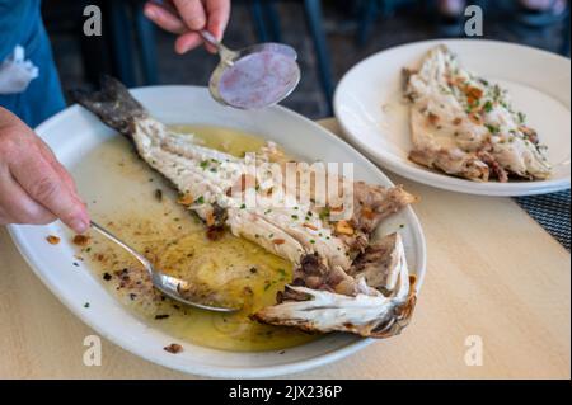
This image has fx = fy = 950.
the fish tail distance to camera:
982 millimetres
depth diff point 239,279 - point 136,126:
-142 millimetres
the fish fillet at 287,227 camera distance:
862 millimetres
